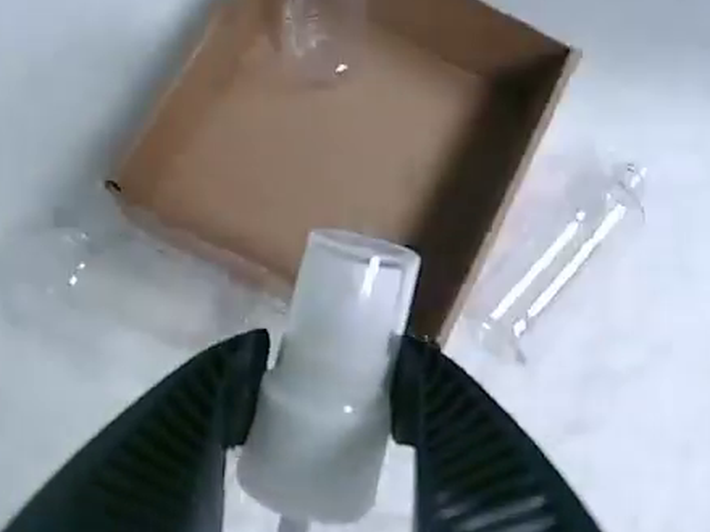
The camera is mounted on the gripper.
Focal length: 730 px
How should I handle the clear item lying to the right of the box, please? Grip it gently around its middle so that it isn't crushed and doesn't slip.
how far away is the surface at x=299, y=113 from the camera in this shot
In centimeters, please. 35.7 centimetres
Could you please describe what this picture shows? A gripper with dark, ridged fingers holds a whitish, translucent bottle-like object above an open cardboard box, with clear plastic-looking items in and around the box on a pale surface.
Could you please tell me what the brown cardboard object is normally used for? Holding or packing things.
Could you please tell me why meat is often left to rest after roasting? Resting helps the meat hold on to its juices when it is cut.
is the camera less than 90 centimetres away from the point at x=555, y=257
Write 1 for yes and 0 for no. 1
